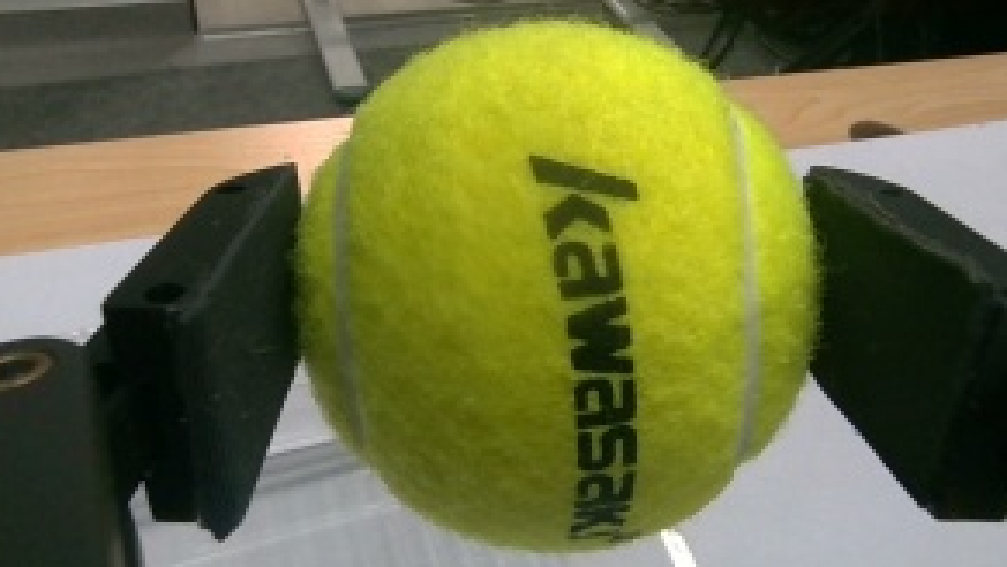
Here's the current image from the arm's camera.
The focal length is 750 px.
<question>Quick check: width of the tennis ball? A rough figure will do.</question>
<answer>5 cm</answer>
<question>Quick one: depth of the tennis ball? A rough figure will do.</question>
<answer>6 cm</answer>
